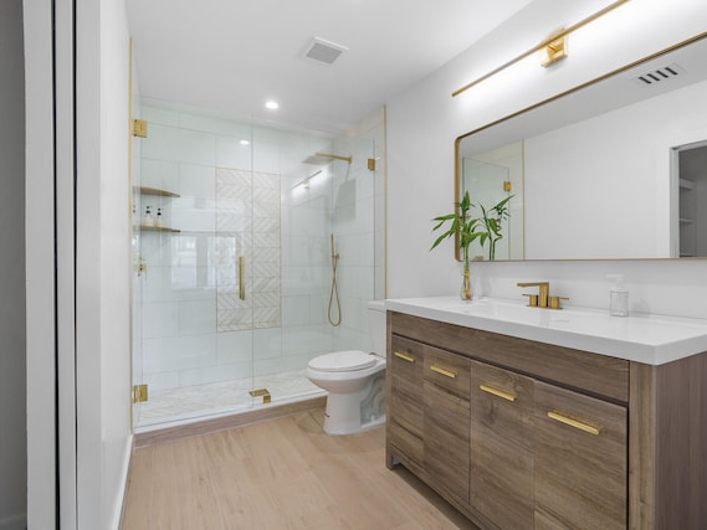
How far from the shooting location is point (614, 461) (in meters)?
1.02

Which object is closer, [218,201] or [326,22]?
[326,22]

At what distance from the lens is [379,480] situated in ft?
6.28

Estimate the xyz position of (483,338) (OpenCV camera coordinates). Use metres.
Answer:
(0.50, 0.28, 1.43)

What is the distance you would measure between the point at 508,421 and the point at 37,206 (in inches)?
61.4

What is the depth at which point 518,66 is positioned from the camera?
6.25 ft

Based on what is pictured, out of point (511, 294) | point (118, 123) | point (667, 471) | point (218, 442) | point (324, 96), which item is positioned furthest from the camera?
point (324, 96)

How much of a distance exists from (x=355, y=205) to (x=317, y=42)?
4.35ft

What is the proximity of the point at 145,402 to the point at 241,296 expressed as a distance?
1021mm

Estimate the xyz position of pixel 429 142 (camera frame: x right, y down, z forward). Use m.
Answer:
(0.51, -0.82, 2.52)

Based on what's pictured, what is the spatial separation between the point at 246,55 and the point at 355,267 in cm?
173

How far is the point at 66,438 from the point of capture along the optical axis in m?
1.02

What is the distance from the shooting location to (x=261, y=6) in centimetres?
188

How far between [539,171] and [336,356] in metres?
1.68

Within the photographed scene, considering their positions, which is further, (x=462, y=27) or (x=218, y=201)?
(x=218, y=201)

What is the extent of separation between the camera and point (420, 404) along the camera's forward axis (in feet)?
5.85

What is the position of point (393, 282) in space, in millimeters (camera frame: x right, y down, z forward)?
(311, 134, 2918)

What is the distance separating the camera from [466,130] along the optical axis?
7.30 ft

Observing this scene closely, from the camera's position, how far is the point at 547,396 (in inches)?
47.1

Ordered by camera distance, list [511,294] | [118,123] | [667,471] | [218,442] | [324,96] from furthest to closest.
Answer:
1. [324,96]
2. [218,442]
3. [511,294]
4. [118,123]
5. [667,471]

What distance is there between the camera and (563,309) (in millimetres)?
1671

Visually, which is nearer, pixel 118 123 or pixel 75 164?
pixel 75 164

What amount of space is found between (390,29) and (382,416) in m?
2.41
